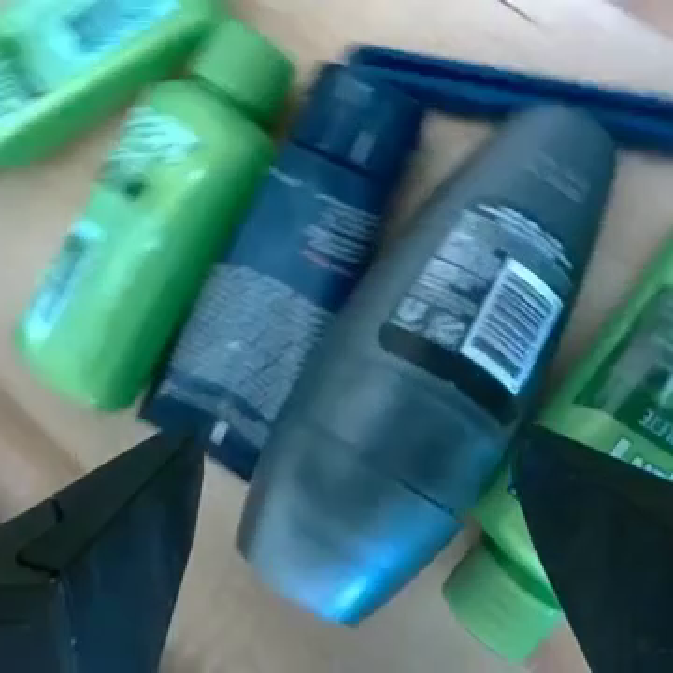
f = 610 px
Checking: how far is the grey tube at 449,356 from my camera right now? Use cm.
11.1 centimeters.
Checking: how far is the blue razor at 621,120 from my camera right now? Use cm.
13.3 centimeters.
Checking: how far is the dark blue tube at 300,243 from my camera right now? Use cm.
13.9 centimeters.
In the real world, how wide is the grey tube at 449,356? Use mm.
41 millimeters.
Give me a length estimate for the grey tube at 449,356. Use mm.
113 millimeters.
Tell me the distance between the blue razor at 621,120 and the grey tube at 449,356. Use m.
0.071 meters.
